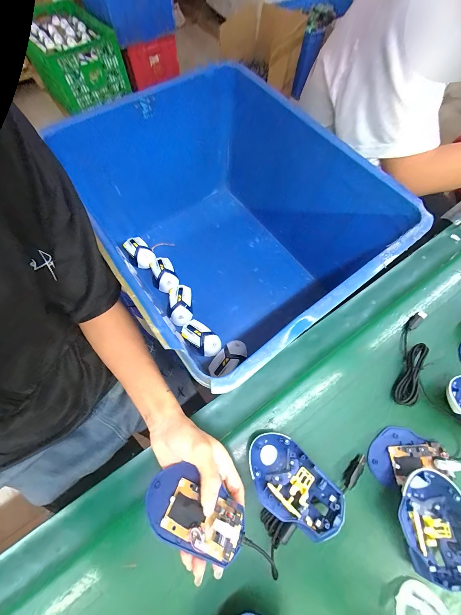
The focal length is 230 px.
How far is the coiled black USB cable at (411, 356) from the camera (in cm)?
36.3
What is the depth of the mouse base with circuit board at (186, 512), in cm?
24.9
